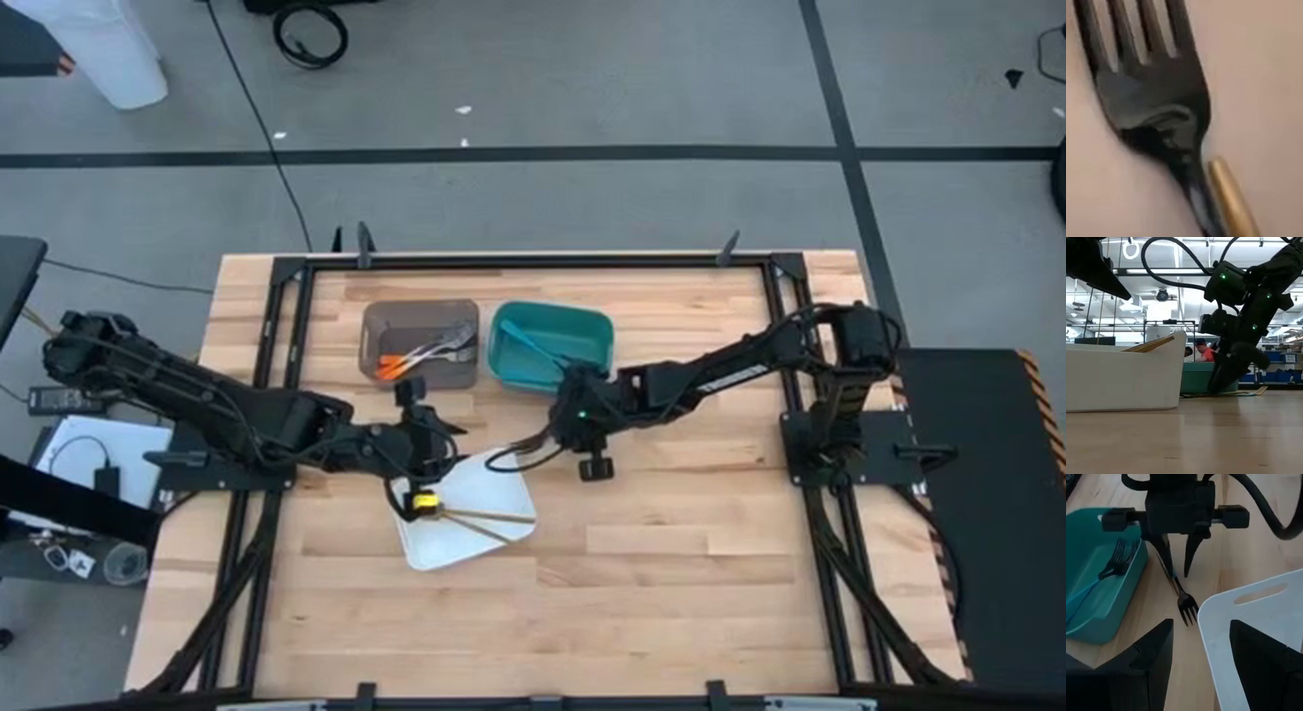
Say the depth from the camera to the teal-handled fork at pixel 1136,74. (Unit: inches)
4.8 inches
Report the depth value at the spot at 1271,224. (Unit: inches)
4.8 inches
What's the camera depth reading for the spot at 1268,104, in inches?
5.1 inches
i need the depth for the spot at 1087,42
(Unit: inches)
4.7 inches
